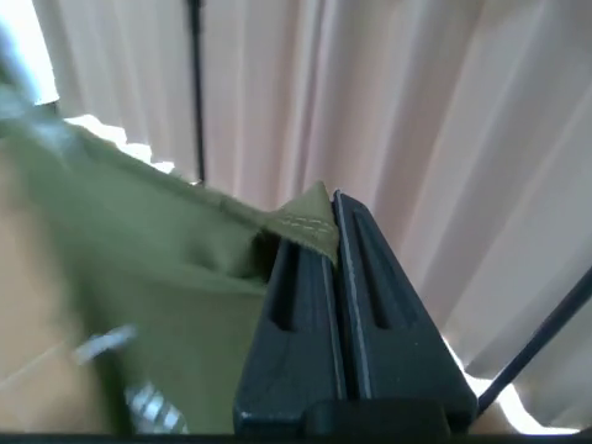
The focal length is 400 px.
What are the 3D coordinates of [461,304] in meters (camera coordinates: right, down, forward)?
(0.432, 0.213, 1.029)

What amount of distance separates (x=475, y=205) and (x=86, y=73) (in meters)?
1.322

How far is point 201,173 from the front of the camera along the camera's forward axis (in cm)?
131.6

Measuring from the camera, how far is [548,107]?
0.667m

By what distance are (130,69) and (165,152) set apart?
0.295 m

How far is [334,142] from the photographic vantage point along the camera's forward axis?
95.2 centimetres

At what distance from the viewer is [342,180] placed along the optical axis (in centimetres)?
101.7

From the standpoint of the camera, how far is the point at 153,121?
53.13 inches

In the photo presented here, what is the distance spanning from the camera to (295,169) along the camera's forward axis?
1.088m

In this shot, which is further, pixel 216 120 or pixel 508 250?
pixel 216 120

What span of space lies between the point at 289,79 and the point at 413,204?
409 millimetres

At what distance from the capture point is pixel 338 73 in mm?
843

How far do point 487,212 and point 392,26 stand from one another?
0.427 meters

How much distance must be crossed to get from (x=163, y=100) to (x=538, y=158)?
103.8 centimetres

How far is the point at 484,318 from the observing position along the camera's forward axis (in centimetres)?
101.5

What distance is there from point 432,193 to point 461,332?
0.449 m

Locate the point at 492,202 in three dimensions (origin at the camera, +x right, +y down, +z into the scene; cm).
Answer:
(41.1, -4.0, 82.5)

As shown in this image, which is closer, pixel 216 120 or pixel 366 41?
pixel 366 41

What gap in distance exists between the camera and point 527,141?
0.717 m

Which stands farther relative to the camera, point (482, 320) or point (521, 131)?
point (482, 320)

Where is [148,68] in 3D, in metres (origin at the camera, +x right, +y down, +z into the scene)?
(-0.443, -0.463, 1.197)
